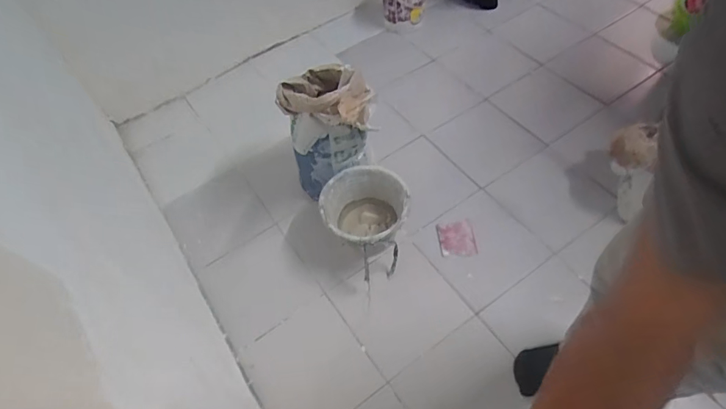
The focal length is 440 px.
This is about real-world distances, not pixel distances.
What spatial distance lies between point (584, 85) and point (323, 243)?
131.9 centimetres

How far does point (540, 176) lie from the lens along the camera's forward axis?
1433mm

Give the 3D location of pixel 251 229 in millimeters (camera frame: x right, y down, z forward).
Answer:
(-339, 75, 1348)

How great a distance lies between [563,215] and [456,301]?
445 millimetres

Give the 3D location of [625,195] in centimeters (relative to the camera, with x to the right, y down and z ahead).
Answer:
(75.7, -2.6, 127.9)

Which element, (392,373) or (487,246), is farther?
(487,246)

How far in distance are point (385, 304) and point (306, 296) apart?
0.720 ft

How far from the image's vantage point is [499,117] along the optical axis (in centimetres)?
154.2

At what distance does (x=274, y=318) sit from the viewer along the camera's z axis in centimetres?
118.8

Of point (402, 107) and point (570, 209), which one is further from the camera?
point (402, 107)

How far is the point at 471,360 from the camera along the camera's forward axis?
1105 millimetres

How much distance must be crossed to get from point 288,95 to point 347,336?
2.079ft

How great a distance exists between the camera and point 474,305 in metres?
1.181

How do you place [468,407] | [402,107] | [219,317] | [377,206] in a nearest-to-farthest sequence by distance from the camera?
[468,407] < [219,317] < [377,206] < [402,107]

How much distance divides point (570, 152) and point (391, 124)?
23.69 inches

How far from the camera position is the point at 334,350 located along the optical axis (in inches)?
44.96

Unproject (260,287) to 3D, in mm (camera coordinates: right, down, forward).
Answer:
(-289, 234, 1242)

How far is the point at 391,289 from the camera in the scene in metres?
1.224

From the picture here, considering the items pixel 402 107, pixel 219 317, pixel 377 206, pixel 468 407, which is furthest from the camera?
pixel 402 107

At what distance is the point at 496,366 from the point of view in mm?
1089

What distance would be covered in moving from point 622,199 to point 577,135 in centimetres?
31.2

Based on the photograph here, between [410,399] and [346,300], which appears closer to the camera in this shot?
[410,399]

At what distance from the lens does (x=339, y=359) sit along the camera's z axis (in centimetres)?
113.0
